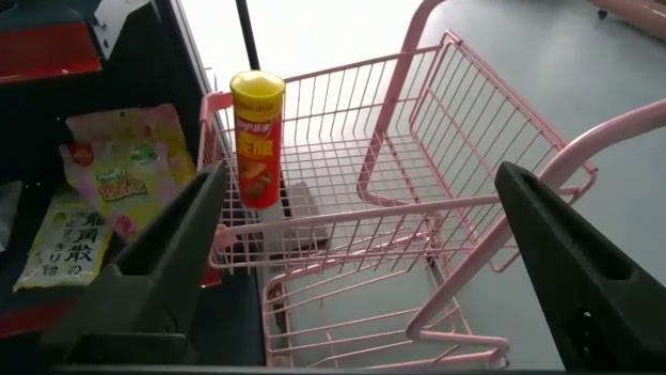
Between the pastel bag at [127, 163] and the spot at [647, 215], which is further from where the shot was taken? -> the spot at [647, 215]
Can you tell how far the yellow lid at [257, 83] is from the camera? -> 17.4 in
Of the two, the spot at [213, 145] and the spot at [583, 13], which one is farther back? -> the spot at [583, 13]
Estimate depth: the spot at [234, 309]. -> 38.2 in
